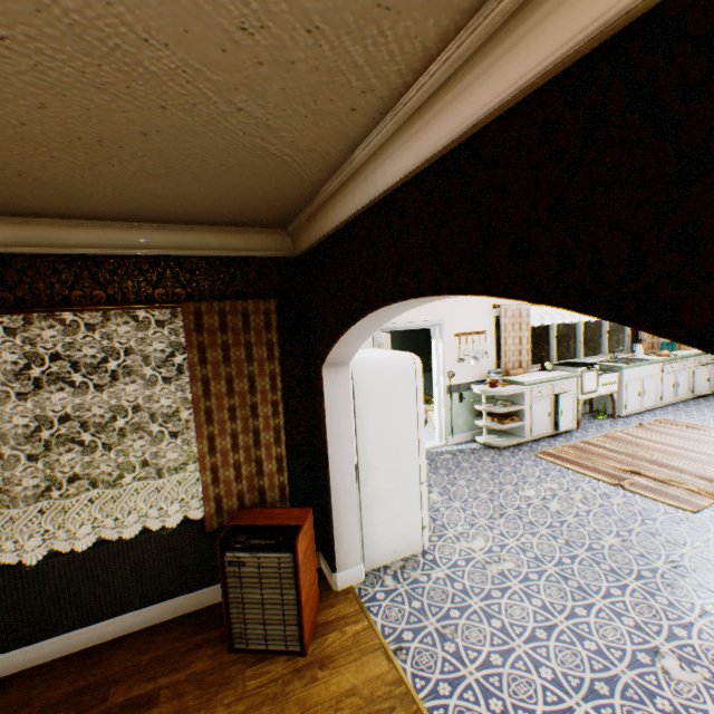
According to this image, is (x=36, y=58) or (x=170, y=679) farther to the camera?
(x=170, y=679)

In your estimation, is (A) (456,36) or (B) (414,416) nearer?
(A) (456,36)

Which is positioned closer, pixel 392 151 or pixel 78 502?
pixel 392 151

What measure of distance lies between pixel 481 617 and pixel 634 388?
698 cm

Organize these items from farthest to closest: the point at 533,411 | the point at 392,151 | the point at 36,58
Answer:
the point at 533,411 > the point at 392,151 > the point at 36,58

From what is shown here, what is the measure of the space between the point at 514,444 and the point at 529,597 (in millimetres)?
3708

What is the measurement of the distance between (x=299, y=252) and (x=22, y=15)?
219cm

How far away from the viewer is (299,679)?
2.42 metres

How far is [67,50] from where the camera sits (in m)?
1.00

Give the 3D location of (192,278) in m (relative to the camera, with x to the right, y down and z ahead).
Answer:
(-1.33, -0.64, 2.89)

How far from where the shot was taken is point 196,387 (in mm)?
2871

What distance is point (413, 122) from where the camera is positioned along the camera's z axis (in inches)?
52.6

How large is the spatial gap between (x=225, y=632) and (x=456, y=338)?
5.28m

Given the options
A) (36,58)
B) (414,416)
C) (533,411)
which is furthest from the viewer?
(533,411)

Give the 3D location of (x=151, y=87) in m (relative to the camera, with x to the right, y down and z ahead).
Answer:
(-0.68, -0.88, 1.17)

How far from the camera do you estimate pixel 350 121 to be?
4.73ft

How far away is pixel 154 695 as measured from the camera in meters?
2.38

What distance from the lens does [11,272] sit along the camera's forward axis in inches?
96.3

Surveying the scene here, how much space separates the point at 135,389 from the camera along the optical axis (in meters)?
2.88

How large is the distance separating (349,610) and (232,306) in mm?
2706

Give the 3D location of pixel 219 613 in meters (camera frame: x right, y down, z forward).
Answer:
(-1.17, 2.17, 3.03)

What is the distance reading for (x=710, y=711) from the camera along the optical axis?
6.88ft

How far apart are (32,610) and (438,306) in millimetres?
5970
